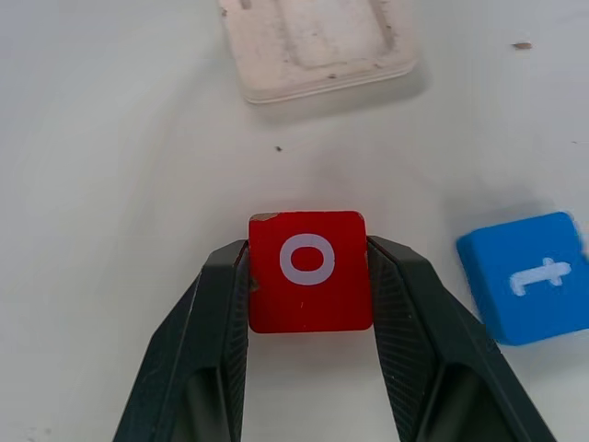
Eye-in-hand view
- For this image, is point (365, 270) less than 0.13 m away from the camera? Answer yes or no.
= yes
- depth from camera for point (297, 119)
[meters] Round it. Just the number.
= 0.12
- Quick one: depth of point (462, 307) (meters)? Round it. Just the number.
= 0.07
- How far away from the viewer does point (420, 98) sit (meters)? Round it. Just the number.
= 0.12
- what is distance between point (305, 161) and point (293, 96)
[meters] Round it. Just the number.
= 0.02
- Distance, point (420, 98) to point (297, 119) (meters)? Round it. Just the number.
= 0.04
